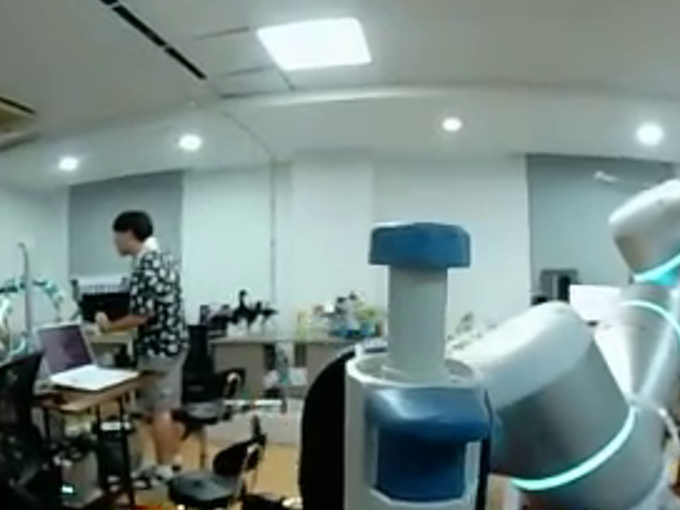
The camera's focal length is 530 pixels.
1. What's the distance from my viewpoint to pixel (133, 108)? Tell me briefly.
The camera is 396 cm from pixel (133, 108).
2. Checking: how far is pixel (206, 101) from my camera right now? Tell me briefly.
That's 394 cm.
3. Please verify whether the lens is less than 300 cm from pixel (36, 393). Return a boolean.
true
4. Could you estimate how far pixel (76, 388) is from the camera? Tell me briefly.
The camera is 188 cm from pixel (76, 388).
